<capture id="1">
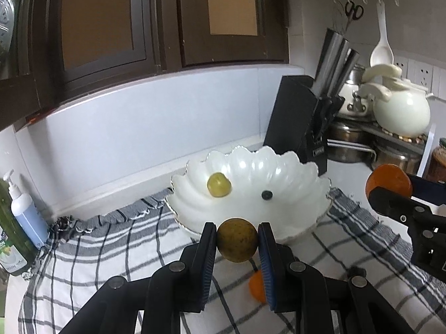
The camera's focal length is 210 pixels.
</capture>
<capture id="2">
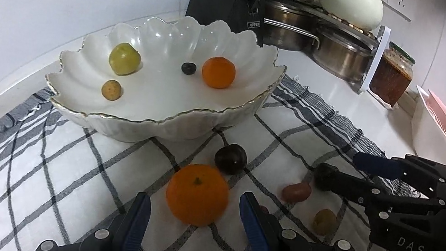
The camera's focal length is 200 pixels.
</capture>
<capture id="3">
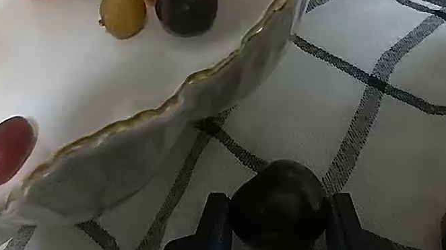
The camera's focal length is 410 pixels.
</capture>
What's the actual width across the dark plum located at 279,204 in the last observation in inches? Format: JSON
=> {"value_in": 1.1}
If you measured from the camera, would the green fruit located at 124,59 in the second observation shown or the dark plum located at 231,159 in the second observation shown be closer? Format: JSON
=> {"value": "dark plum"}
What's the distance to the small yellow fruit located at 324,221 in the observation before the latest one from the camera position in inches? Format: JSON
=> {"value_in": 5.1}
